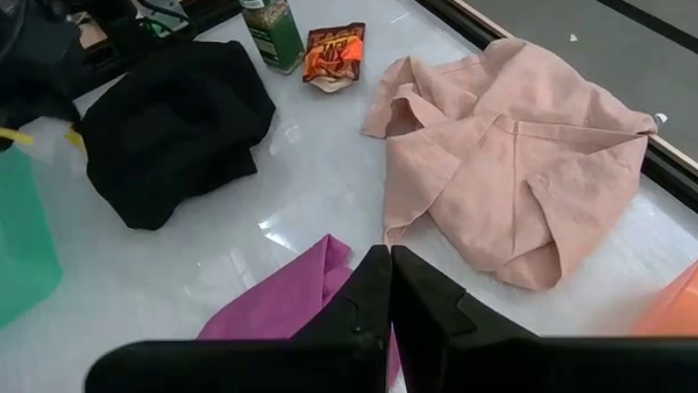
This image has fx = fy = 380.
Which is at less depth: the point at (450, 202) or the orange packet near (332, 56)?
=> point at (450, 202)
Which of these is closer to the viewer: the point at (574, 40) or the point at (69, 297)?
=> point at (69, 297)
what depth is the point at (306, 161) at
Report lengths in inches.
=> 16.5
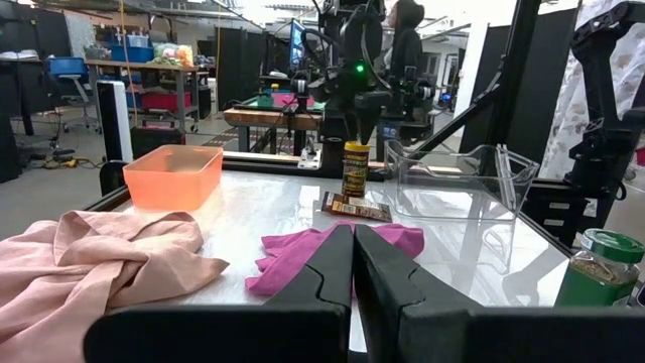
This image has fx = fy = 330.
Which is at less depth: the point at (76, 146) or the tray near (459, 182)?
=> tray near (459, 182)
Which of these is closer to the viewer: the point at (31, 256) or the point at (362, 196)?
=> point at (31, 256)
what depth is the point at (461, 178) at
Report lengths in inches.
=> 28.9
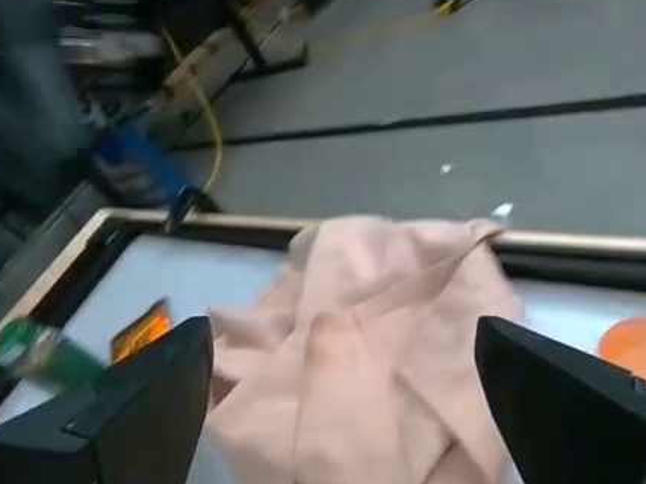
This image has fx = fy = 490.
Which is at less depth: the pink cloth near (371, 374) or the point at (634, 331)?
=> point at (634, 331)
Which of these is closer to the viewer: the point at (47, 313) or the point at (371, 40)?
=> point at (47, 313)
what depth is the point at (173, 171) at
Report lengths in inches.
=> 107.3
